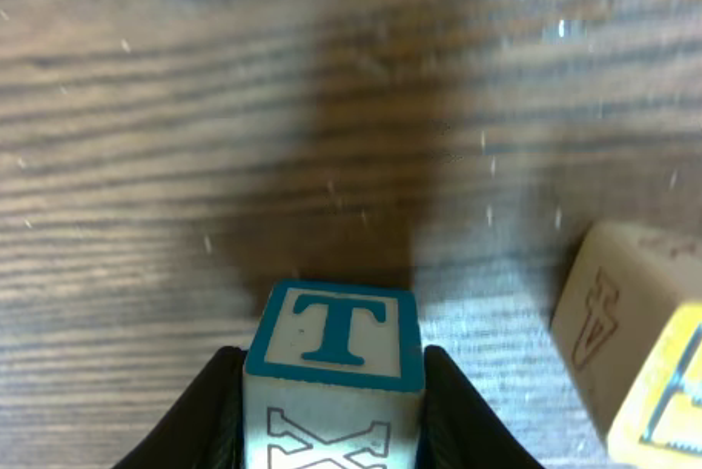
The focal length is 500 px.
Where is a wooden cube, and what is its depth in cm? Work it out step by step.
Location: (335, 377)
Edge pixels: (243, 378), (423, 378)
Apparent size = 423 − 243 = 180 px
Physical size ≈ 2.9 cm
Distance from the camera = focal length × physical size ÷ apparent size = 500 × 2.9 ÷ 180 = 8.1 cm
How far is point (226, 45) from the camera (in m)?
0.094
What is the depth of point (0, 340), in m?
0.126
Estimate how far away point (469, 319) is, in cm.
10.6
